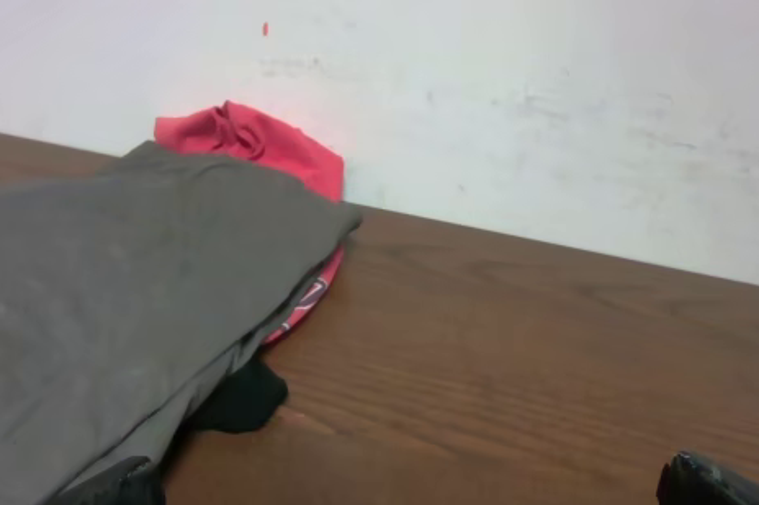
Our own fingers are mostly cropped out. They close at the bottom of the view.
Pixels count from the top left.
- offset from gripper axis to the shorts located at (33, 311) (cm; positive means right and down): -22.6, 7.5
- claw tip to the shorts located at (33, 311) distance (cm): 31.5
